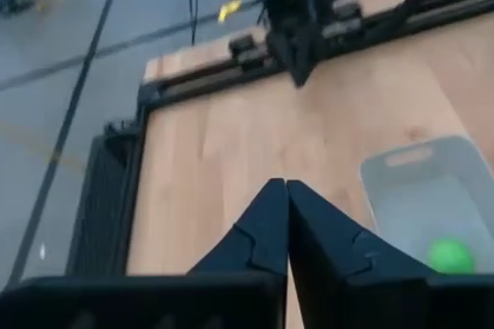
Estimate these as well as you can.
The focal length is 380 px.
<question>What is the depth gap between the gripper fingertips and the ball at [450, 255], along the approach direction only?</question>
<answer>About 24 cm, forward only.</answer>
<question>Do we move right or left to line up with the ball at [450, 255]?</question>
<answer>Right, judging by the image.</answer>
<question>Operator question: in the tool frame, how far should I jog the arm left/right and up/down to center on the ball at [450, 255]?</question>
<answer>Move the gripper 20 cm to the right and 21 cm down.</answer>
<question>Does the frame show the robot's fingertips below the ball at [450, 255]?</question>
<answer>No.</answer>
